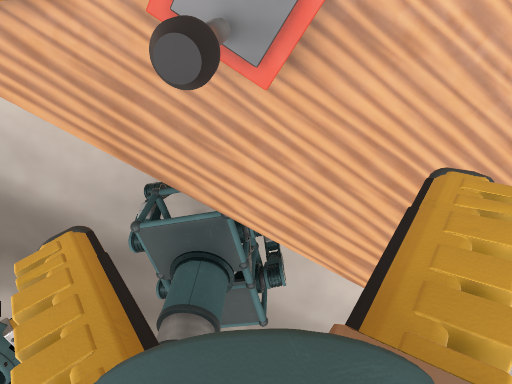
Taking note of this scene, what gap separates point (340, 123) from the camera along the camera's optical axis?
426mm

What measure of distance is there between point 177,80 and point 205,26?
0.032 metres

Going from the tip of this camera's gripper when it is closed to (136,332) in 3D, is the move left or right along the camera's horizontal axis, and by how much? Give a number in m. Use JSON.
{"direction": "left", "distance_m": 0.028}

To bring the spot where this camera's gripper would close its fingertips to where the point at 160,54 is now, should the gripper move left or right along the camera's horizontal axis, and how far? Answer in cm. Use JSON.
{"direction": "left", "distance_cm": 4.8}

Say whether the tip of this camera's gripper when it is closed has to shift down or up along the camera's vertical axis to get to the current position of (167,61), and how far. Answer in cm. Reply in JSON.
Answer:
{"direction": "up", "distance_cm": 8.0}

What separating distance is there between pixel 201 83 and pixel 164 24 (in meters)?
0.032

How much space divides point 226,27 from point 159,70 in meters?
0.127

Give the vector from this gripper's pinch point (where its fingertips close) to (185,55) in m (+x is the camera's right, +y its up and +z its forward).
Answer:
(-0.036, 0.082, 0.041)

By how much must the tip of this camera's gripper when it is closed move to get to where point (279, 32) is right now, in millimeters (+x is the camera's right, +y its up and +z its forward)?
(20, 159, 173)

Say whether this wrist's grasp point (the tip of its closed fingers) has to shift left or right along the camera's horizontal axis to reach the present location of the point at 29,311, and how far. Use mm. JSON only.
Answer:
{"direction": "left", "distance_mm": 58}

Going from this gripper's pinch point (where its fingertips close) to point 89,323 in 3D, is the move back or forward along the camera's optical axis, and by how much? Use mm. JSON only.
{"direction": "back", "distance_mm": 44}

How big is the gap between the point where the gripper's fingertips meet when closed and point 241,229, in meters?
0.831

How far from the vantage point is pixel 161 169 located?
1.574 feet

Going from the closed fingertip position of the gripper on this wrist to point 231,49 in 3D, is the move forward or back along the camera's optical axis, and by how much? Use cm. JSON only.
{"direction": "forward", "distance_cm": 17.4}

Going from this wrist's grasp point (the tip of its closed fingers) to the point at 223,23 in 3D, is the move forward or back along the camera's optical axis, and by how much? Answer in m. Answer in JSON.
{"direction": "forward", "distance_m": 0.141}

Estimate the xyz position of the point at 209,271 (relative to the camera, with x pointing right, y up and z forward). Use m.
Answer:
(-0.129, -0.221, 0.893)

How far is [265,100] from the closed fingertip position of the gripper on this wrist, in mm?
326

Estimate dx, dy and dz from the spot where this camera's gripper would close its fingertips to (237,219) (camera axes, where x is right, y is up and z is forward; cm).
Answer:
(-3.1, -3.0, 40.5)

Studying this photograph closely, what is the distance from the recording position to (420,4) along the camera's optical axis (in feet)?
1.144

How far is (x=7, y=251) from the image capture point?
1688mm
